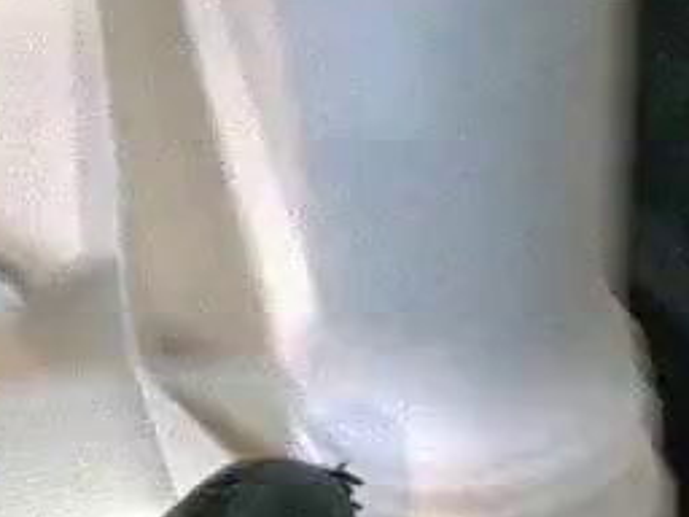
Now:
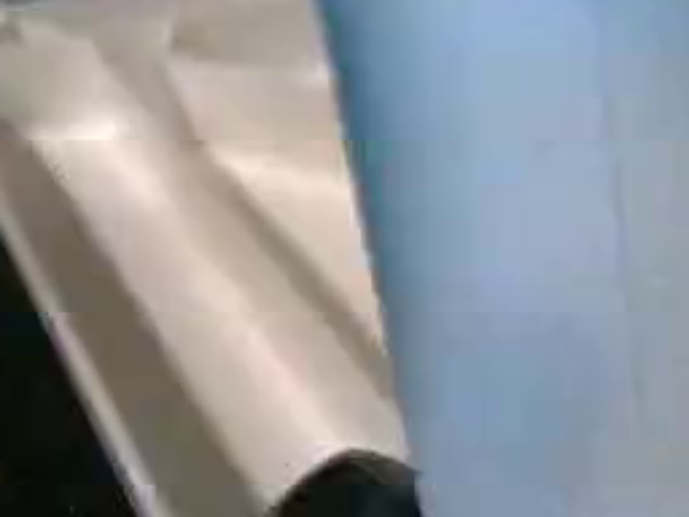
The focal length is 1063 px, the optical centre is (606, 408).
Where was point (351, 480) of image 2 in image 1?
on the gripper
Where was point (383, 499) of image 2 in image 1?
on the gripper
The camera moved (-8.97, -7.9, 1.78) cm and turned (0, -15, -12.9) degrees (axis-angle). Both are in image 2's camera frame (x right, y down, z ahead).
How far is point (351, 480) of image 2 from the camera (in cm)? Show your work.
Same point in image 1: it moves with the camera, so can't triangulate
Depth ~ 9.1 cm
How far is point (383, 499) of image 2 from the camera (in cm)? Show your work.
Same point in image 1: it moves with the camera, so can't triangulate
Depth ~ 8.8 cm
